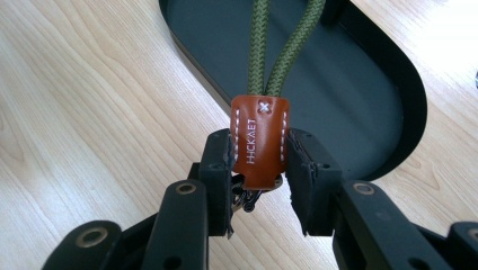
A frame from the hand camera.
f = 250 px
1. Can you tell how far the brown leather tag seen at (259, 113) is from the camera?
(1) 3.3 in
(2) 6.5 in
(1)
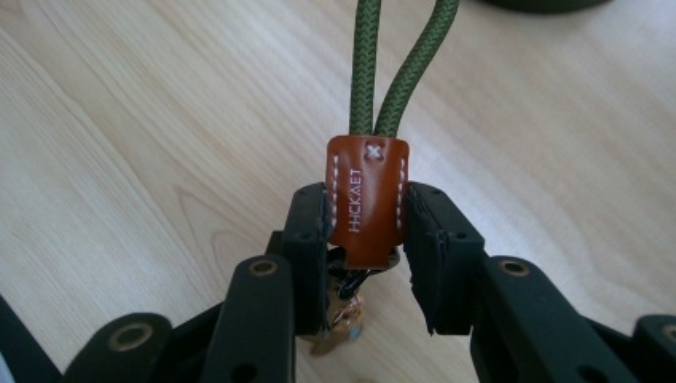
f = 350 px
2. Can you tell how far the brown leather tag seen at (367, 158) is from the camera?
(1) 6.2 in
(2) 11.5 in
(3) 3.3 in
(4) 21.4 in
(3)
